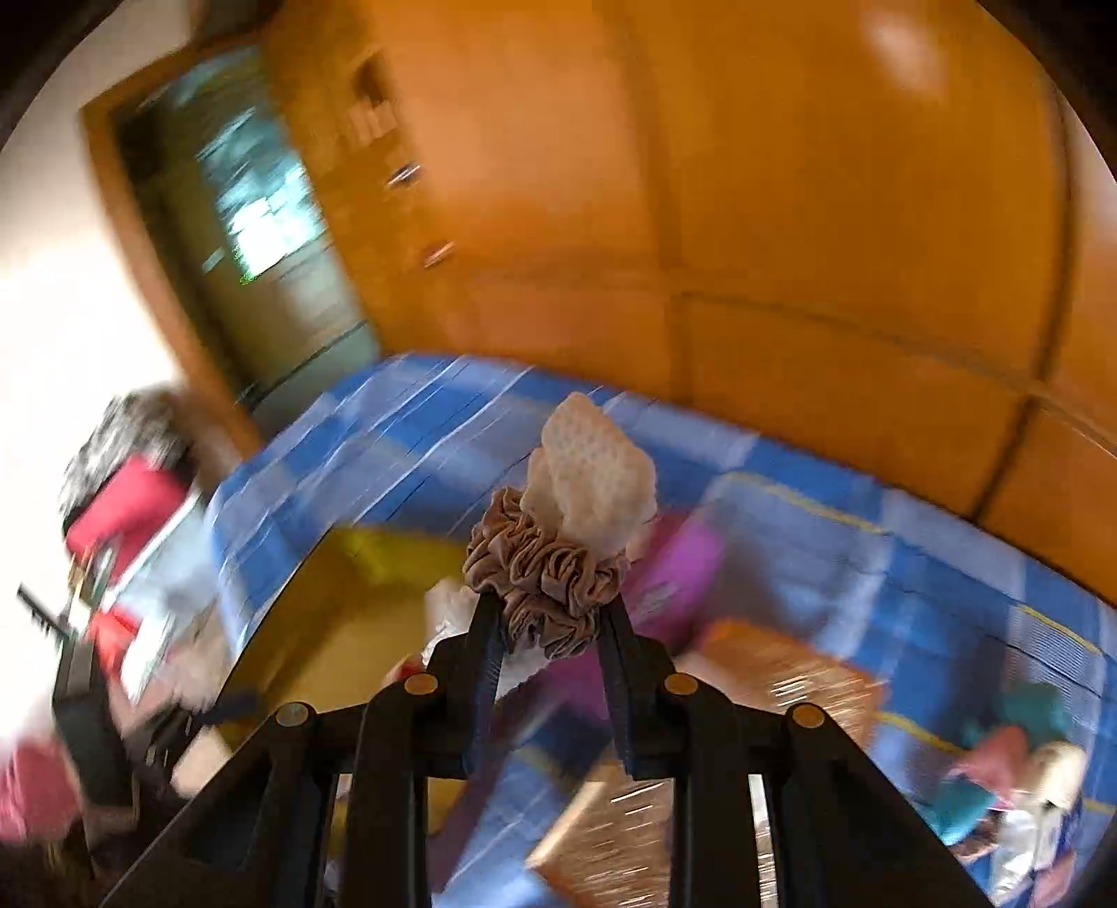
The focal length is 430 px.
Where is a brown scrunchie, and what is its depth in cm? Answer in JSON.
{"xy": [549, 581], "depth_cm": 10.5}
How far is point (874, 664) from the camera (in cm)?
23.0
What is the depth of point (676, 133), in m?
0.268
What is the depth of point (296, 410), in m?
2.607
